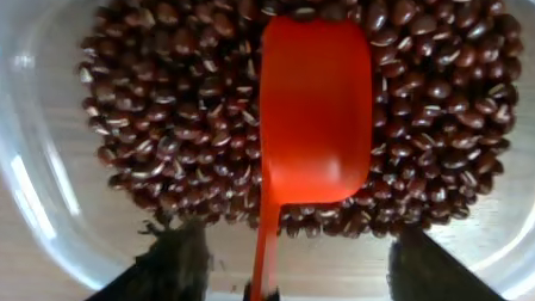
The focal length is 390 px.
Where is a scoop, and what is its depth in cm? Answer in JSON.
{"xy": [316, 59], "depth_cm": 10.2}
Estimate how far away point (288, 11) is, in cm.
10.5
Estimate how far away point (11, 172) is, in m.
0.10
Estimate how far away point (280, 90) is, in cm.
10.1
